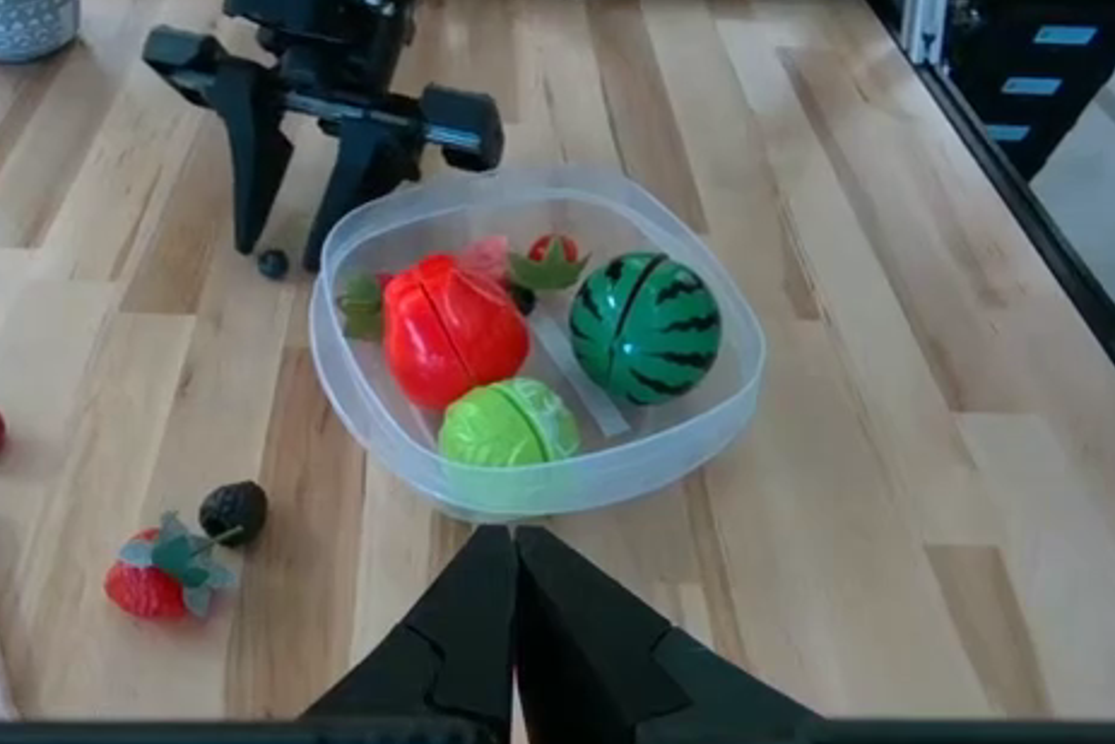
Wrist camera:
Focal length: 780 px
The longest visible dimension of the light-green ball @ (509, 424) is 0.05 metres.
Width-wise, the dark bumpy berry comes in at 0.03 metres.
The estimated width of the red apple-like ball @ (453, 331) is 0.06 metres.
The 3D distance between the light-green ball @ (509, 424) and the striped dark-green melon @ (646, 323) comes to 0.07 metres.
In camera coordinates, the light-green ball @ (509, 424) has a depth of 0.29 metres.
